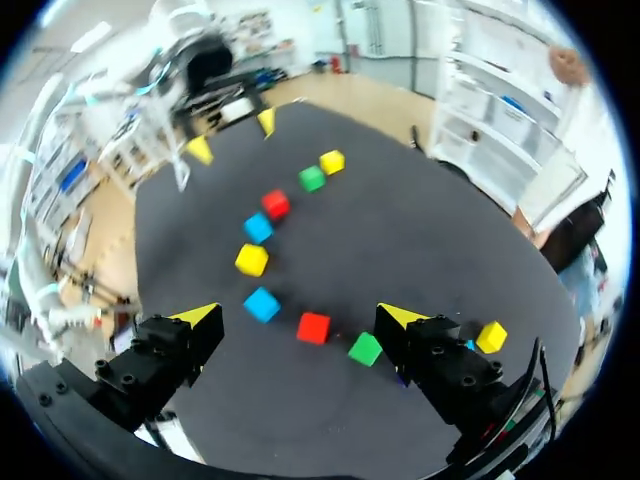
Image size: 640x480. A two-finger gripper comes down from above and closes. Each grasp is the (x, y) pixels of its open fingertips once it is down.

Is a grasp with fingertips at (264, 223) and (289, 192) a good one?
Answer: No

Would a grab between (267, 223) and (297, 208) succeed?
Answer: No

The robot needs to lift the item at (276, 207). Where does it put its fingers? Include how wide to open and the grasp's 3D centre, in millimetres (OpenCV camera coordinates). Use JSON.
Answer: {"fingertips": [[262, 215], [290, 200]], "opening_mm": 57, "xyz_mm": [-50, -43, 363]}

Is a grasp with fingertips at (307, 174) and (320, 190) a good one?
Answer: Yes

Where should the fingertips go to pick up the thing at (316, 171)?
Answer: [[296, 189], [327, 175]]

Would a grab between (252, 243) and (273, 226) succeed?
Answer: Yes

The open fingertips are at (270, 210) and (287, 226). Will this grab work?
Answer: No

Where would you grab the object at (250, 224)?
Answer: [[246, 241], [273, 222]]

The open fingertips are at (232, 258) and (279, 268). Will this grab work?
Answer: Yes

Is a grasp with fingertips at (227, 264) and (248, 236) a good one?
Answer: No

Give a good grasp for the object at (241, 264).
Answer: [[243, 279], [265, 247]]

